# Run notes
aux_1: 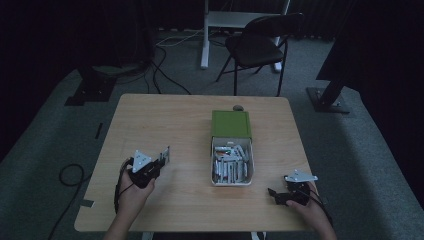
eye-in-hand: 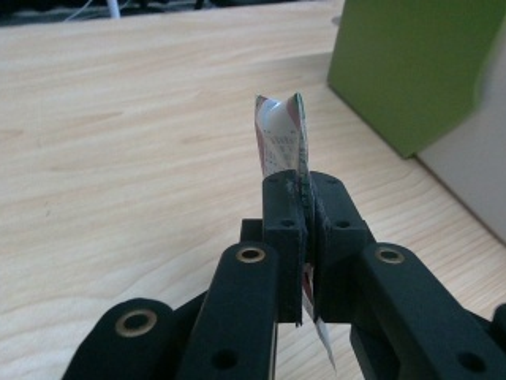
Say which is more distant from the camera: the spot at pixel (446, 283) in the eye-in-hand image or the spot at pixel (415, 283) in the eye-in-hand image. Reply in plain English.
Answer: The spot at pixel (446, 283) in the eye-in-hand image, it's more distant.
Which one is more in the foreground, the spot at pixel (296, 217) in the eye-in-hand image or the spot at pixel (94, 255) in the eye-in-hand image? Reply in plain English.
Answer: The spot at pixel (296, 217) in the eye-in-hand image.
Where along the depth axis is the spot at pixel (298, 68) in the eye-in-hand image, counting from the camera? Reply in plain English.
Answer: About 0.354 m.
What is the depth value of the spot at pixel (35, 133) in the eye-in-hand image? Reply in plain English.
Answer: I'd estimate 0.261 m.
